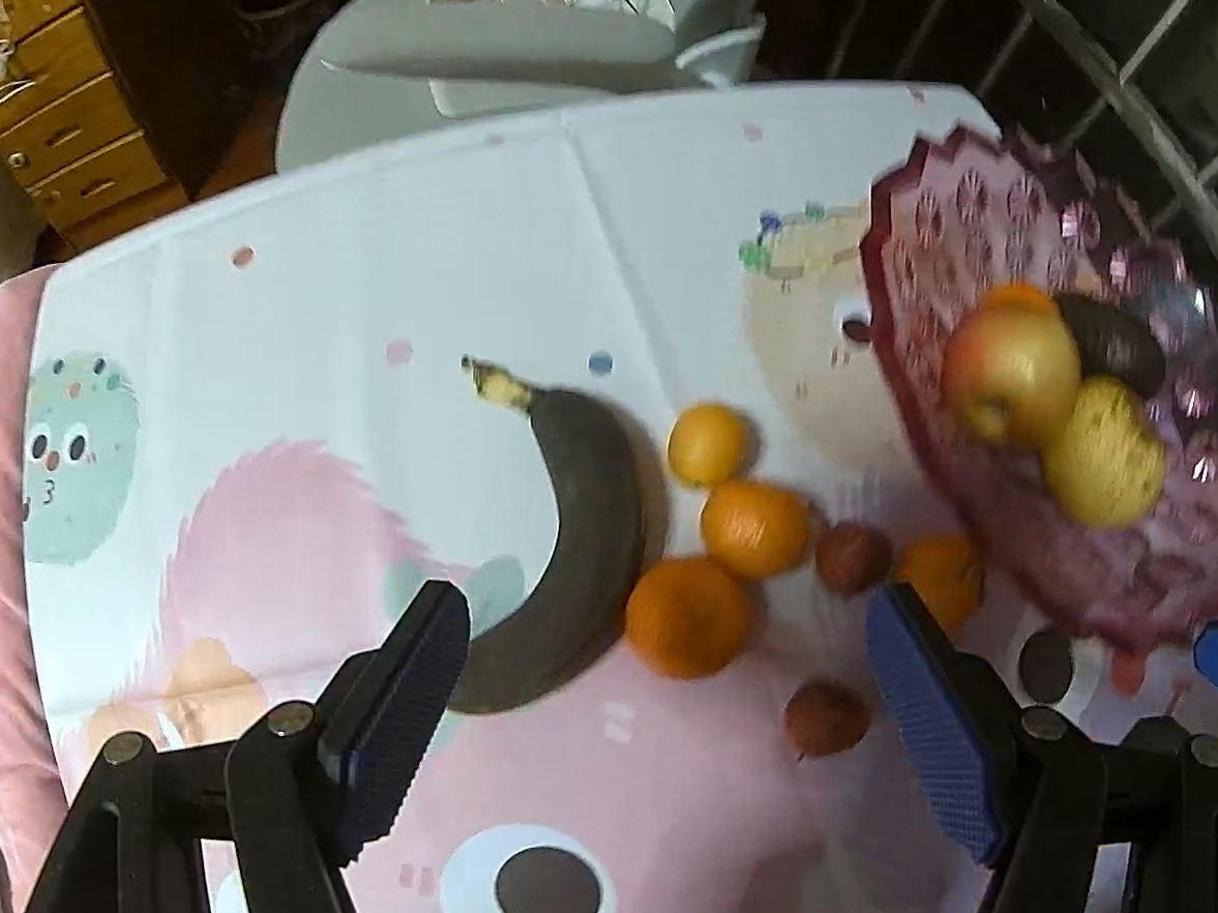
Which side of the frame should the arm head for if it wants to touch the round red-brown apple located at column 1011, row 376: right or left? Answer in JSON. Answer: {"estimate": "right"}
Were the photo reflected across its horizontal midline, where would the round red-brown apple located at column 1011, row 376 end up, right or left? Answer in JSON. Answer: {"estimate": "right"}
